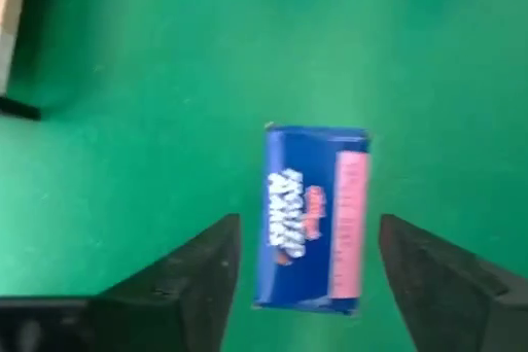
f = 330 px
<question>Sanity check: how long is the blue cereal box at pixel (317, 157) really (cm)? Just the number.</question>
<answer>7.2</answer>
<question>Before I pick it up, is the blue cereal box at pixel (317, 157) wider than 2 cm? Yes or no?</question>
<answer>yes</answer>
